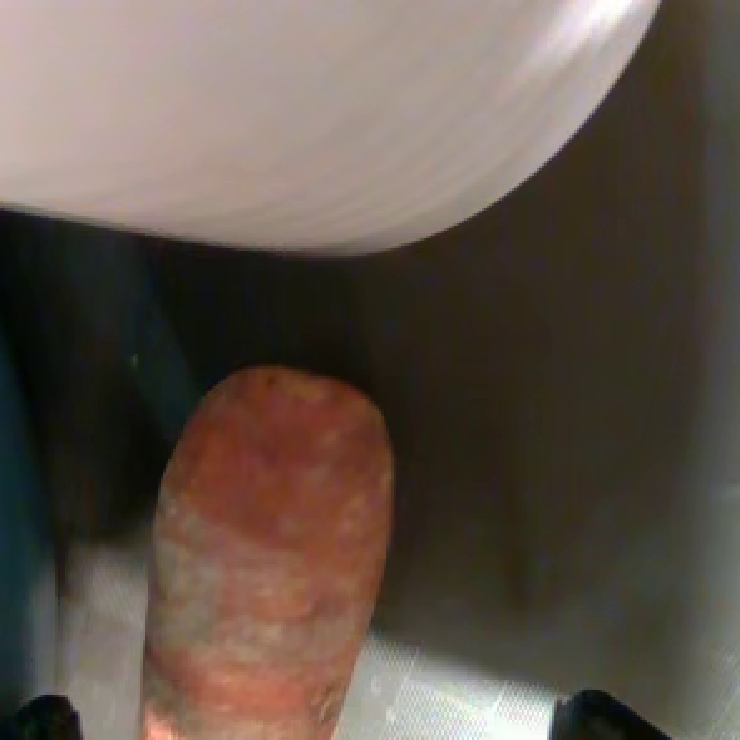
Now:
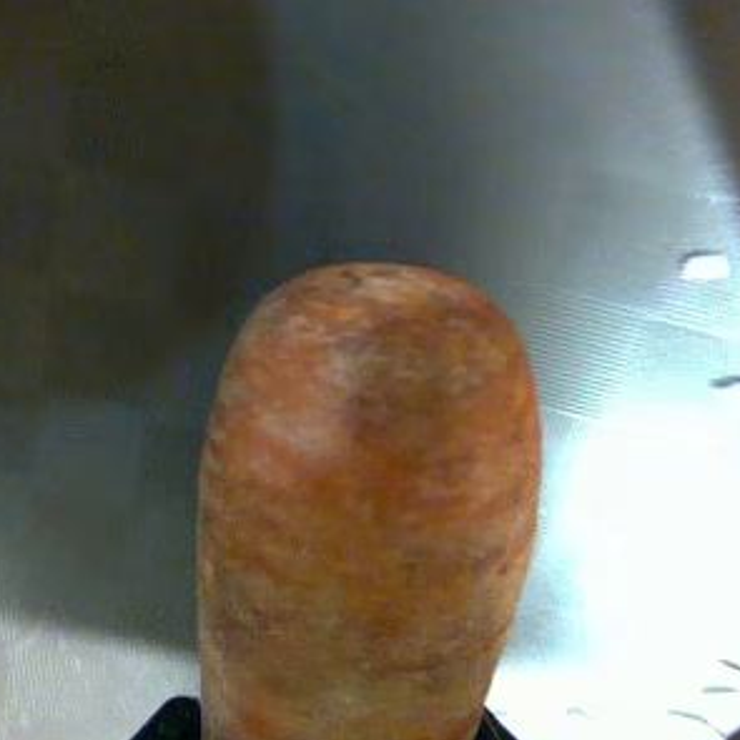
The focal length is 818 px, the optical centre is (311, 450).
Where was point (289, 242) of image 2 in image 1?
[688, 540]
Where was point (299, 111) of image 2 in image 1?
[722, 441]
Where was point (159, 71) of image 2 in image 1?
[603, 393]
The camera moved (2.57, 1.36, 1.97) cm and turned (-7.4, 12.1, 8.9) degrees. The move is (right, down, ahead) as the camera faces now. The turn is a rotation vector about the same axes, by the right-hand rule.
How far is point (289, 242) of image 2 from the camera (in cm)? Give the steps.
Same point in image 1: (688, 540)
Lens distortion: small
With the camera's turn undone = (688, 540) rotated by (7.4, -12.1, -8.9) degrees = (495, 389)
Disparity in x = 495 - 289 = 206 px
Pixels from centre = 495 - 311 = 184 px
Depth = (focal length * move right - pixels from centre * move ahead) / disparity = (818 * 2.57 - 184 * 1.97) / 206 = (2102.26 - 362.48) / 206 = 1739.78 / 206 = 8.4 cm
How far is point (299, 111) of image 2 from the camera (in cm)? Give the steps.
Same point in image 1: (722, 441)
Lens distortion: small
With the camera's turn undone = (722, 441) rotated by (7.4, -12.1, -8.9) degrees = (515, 292)
Disparity in x = 515 - 299 = 216 px
Pixels from centre = 515 - 311 = 204 px
Depth = (focal length * move right - pixels from centre * move ahead) / disparity = (818 * 2.57 - 204 * 1.97) / 216 = (2102.26 - 401.88) / 216 = 1700.38 / 216 = 7.9 cm
